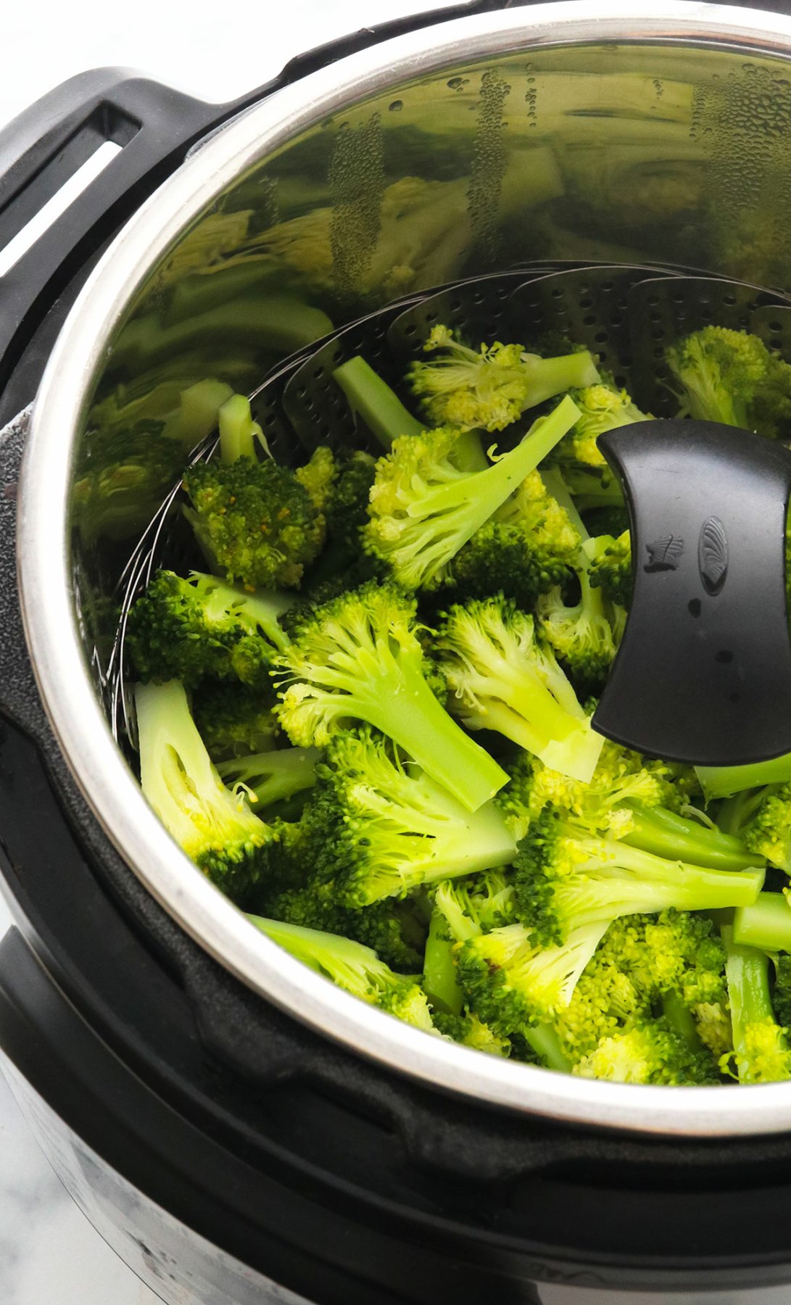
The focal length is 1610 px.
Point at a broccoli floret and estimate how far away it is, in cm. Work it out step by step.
Position in the image: (611, 879)
Edge pixels: (517, 873), (760, 889)
Size in the image = √((760 − 517)² + (889 − 873)²) = 244 px
Actual size ≈ 5.2 cm
Distance = focal length × actual size ÷ size in the image = 1610 × 5.2 ÷ 244 = 34.3 cm
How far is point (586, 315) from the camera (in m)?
0.413
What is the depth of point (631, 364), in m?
0.416
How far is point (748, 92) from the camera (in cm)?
35.3
